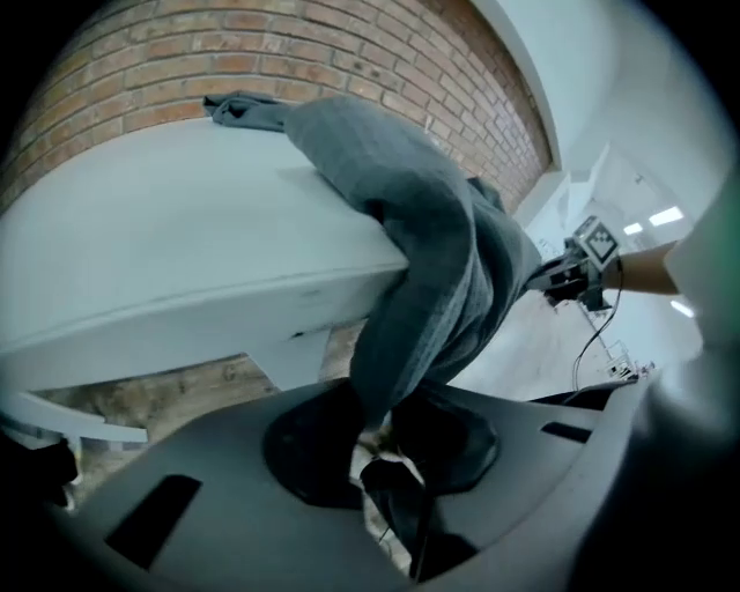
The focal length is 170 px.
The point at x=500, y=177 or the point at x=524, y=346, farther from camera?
The point at x=524, y=346.
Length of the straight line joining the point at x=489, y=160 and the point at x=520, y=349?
135.9 centimeters.
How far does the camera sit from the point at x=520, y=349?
109.6 centimeters.
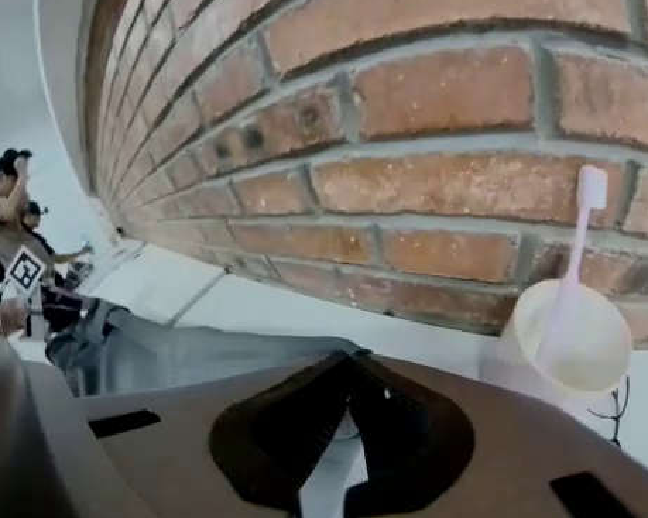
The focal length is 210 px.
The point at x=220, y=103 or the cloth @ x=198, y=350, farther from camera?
The cloth @ x=198, y=350.
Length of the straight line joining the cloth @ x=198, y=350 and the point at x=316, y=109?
32.8 centimeters.
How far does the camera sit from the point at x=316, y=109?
13.6 centimeters.
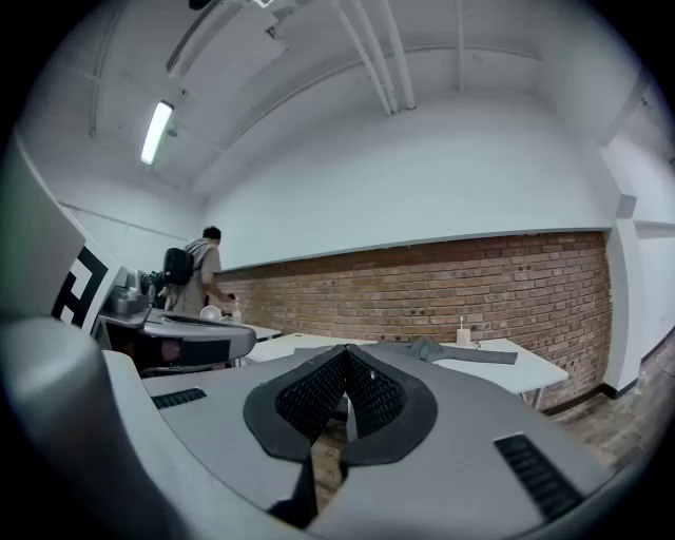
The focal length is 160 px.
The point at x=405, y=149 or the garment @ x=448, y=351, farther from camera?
The point at x=405, y=149.
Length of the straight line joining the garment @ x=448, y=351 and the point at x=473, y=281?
48.2 centimeters.
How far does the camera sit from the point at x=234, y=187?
210.0 centimeters.
